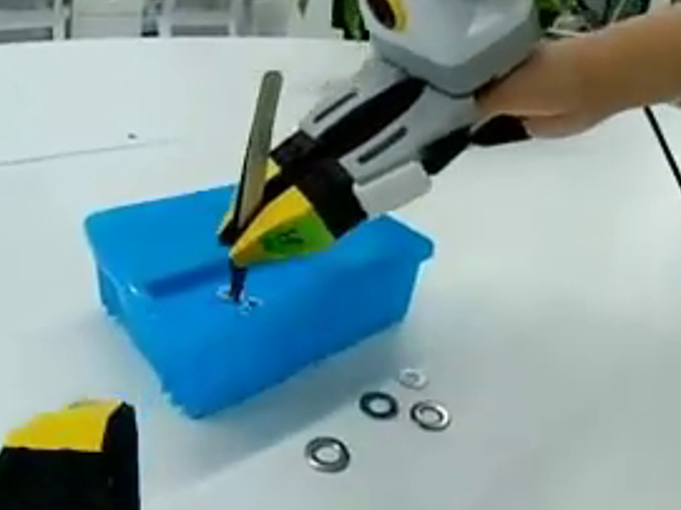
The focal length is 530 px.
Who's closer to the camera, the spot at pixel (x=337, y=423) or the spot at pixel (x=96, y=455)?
spot at pixel (x=96, y=455)
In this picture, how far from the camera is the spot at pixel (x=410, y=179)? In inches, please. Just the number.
9.1
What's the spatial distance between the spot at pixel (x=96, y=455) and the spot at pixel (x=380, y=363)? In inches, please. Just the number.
8.5
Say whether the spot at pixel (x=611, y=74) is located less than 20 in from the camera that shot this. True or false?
True
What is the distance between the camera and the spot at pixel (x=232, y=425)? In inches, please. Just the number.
9.2
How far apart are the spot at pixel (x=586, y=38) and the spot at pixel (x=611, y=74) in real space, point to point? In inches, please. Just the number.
0.9
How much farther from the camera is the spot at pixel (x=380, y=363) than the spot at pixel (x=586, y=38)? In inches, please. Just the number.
2.3
